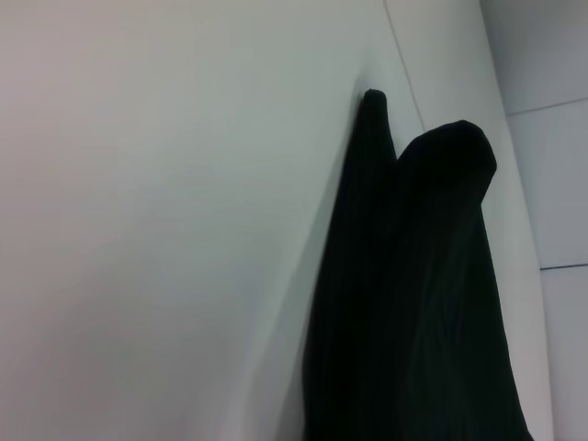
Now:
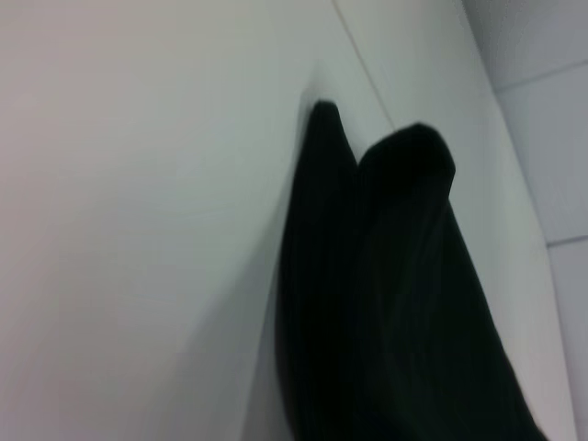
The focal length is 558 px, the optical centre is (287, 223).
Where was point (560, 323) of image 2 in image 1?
[547, 346]
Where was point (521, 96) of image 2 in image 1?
[529, 122]
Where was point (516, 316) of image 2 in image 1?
[512, 329]
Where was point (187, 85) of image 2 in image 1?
[272, 54]
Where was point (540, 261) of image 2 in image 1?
[534, 283]
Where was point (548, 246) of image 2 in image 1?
[541, 270]
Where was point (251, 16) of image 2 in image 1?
[321, 3]
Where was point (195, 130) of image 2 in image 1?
[276, 95]
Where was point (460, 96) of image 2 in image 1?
[477, 112]
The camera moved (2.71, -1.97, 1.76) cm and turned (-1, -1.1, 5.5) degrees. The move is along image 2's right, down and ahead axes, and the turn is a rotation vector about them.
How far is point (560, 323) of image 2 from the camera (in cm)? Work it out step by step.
In image 1: (547, 346)
Lens distortion: small
Corrected for the turn = (547, 346) rotated by (1, 1.1, -5.5) degrees = (569, 311)
Shift in y = 311 − 323 = -12 px
Pixels from centre = 311 − 223 = 88 px
Depth = (focal length × move down − pixels from centre × move ahead) / shift = (558 × (-1.97) − 88 × 1.76) / (-12) = (-1099.26 − 154.88) / (-12) = -1254.14 / (-12) = 104.5 cm
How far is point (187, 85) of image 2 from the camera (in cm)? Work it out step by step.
In image 1: (272, 54)
Lens distortion: small
Corrected for the turn = (272, 54) rotated by (1, 1.1, -5.5) degrees = (266, 45)
Shift in x = 266 − 187 = 79 px
Pixels from centre = 266 − 287 = -21 px
Depth = (focal length × move right − pixels from centre × move ahead) / shift = (558 × 2.71 − (-21) × 1.76) / 79 = (1512.18 − (-36.96)) / 79 = 1549.14 / 79 = 19.6 cm
